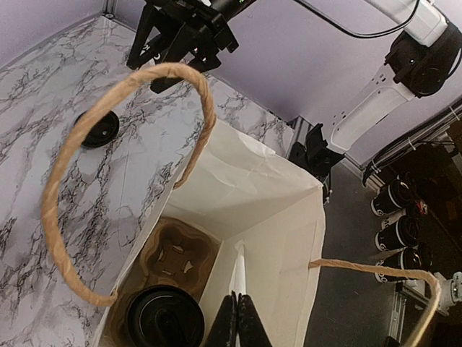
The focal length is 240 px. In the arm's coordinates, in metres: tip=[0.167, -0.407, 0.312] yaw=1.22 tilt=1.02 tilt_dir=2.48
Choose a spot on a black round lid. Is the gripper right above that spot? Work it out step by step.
Black round lid: pixel (164, 317)
Where the gripper would land: (167, 302)
Error right in the picture ≈ -0.003 m
Error up in the picture ≈ -0.017 m
Picture right, in the arm's axes = (cos(yaw), sin(yaw)) = (cos(1.22), sin(1.22)) = (0.344, 0.939)
Picture up, in the arm's axes = (-sin(yaw), cos(yaw)) = (-0.939, 0.344)
Move = error right · picture right + error up · picture up = -0.003 · (0.344, 0.939) + (-0.017) · (-0.939, 0.344) = (0.015, -0.009) m
Target = tip + move = (0.167, -0.407) + (0.015, -0.009) = (0.182, -0.416) m
Distance to move = √(0.015² + (-0.009)²) = 0.017 m
Lined up (within 0.02 m)? 0.017 < 0.02, so yes
